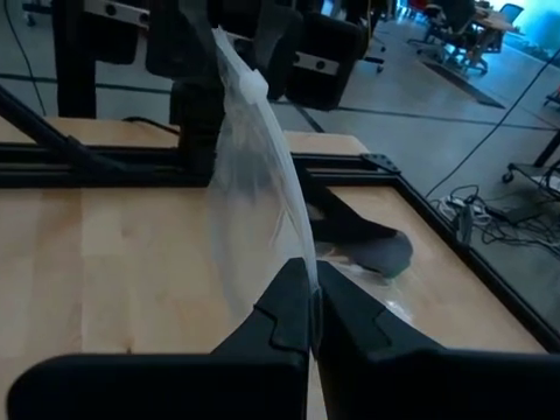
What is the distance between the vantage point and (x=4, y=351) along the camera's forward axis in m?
0.30

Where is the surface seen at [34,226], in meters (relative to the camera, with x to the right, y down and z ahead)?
(-0.269, 0.019, 0.404)

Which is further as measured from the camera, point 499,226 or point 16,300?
point 499,226

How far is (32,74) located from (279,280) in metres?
2.79

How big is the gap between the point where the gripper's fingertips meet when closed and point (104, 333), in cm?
29.4

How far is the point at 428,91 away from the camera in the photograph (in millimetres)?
4245

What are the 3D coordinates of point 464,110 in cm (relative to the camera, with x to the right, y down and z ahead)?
(192.9, -104.2, 401.4)

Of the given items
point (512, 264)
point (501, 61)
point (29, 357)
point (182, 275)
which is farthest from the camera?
point (501, 61)

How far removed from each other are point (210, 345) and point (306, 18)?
0.945ft

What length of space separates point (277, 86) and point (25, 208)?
34.3 cm

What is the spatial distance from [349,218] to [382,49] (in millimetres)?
5033

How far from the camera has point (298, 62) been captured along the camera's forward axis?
0.887 feet

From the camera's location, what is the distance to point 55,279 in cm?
36.2

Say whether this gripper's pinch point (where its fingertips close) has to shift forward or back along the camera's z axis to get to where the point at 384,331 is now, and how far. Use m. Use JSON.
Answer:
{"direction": "back", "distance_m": 0.045}

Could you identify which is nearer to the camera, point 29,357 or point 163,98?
point 29,357

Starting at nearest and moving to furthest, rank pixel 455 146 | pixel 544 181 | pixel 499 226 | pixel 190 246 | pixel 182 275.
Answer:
pixel 182 275
pixel 190 246
pixel 499 226
pixel 544 181
pixel 455 146

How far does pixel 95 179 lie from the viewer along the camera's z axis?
0.47 metres

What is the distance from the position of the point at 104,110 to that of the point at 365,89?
2471 mm

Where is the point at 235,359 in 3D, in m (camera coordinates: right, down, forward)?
(-0.004, 0.014, 0.036)

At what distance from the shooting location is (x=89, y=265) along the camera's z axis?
15.22 inches

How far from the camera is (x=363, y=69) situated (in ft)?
14.05

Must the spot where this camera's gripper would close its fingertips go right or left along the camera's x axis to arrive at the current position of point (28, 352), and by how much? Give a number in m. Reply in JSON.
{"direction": "left", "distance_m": 0.214}

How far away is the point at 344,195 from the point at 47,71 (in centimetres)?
249.0

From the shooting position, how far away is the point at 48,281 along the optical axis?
1.175ft

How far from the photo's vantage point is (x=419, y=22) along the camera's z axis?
18.912 feet

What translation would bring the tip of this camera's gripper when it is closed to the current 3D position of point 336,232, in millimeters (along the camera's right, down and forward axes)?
(66, 11, 389)

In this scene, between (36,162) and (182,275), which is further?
(36,162)
